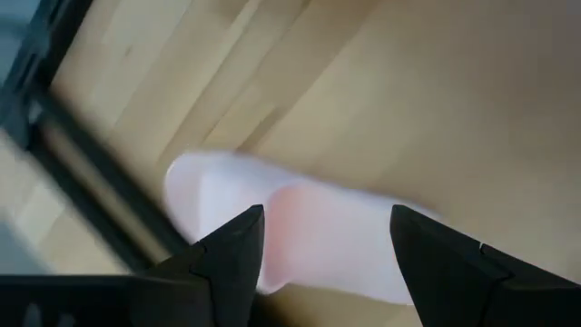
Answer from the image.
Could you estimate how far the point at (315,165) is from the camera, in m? roughly 0.257 m
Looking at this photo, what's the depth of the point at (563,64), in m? roughly 0.202 m
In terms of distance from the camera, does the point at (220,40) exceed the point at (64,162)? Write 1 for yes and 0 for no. 0
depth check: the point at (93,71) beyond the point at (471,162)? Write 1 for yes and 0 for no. 1
